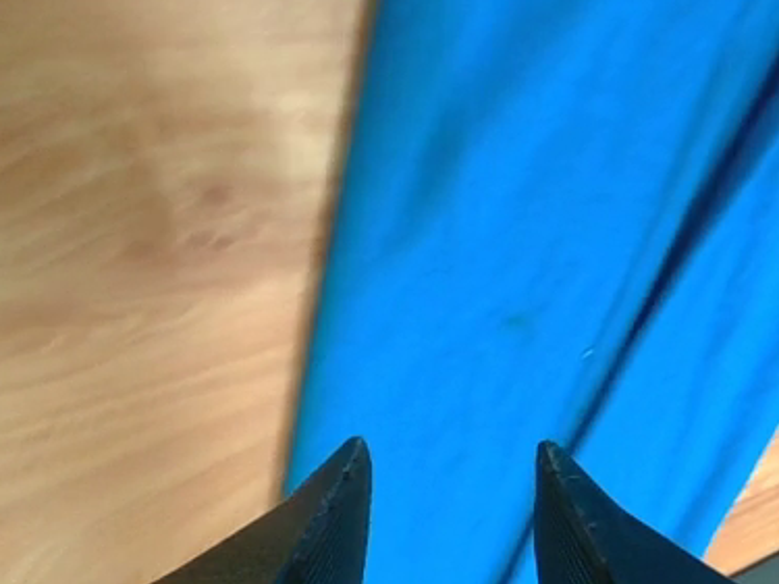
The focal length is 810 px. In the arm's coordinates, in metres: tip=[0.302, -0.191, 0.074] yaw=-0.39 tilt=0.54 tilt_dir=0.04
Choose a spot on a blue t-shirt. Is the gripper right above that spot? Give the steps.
Blue t-shirt: at (609, 202)
Going straight down, the gripper lands at: (326, 298)
Offset right in the picture ≈ 0.083 m
Offset up in the picture ≈ 0.006 m
Picture right, in the arm's axes = (cos(yaw), sin(yaw)) = (cos(-0.39), sin(-0.39)) = (0.925, -0.380)
Picture up, in the arm's axes = (-sin(yaw), cos(yaw)) = (0.380, 0.925)
Move = offset right × picture right + offset up × picture up = 0.083 × (0.925, -0.380) + 0.006 × (0.380, 0.925) = (0.079, -0.026) m
New position = tip + move = (0.302, -0.191) + (0.079, -0.026) = (0.381, -0.217) m
Length of the move = √(0.079² + (-0.026)²) = 0.083 m
Lined up (within 0.02 m)? 0.083 ≥ 0.02, so no
